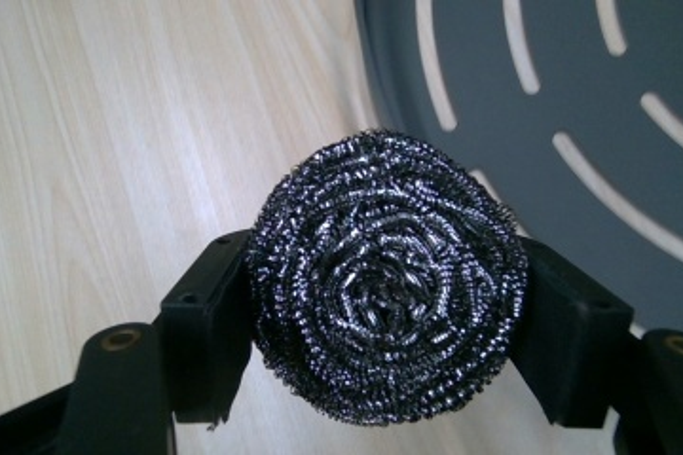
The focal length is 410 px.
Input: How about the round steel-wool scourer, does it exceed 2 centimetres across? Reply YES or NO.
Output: YES.
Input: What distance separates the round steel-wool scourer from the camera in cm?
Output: 6.4
